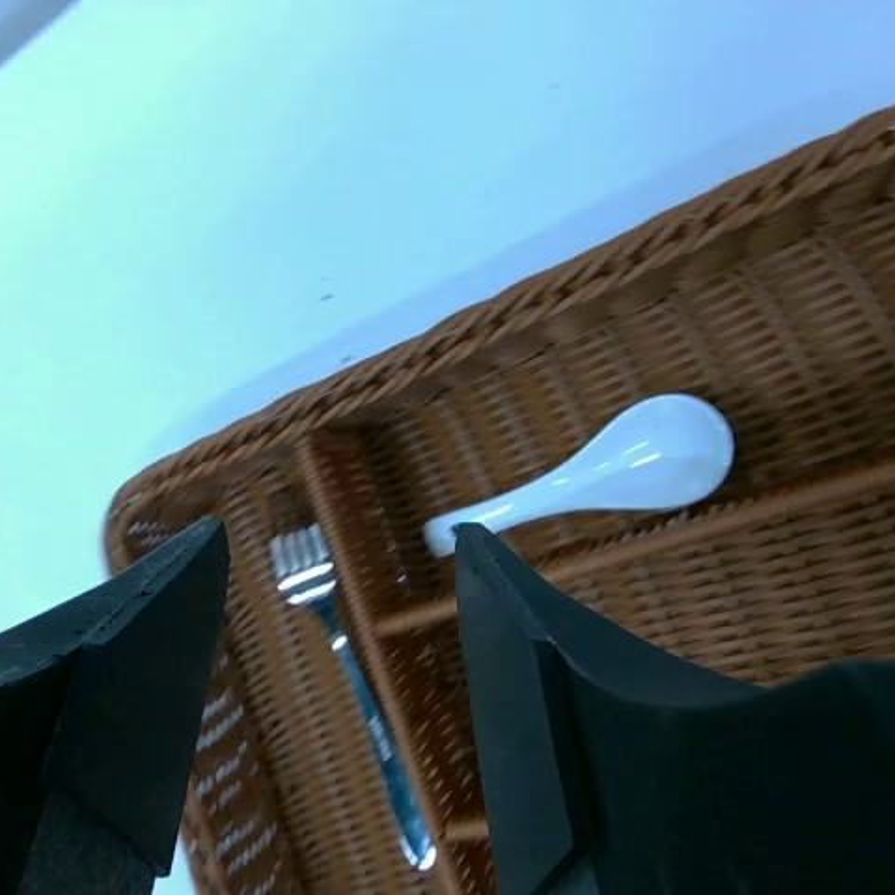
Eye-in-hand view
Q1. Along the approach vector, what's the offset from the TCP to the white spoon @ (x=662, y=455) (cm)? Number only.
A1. 9.6

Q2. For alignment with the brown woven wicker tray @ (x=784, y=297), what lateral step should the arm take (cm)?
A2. right: 16.5

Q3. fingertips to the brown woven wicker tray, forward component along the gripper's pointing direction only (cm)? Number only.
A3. 14.2

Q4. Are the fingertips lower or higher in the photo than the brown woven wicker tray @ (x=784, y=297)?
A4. lower

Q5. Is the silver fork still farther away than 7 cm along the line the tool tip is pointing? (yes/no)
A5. yes

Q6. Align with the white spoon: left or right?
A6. right

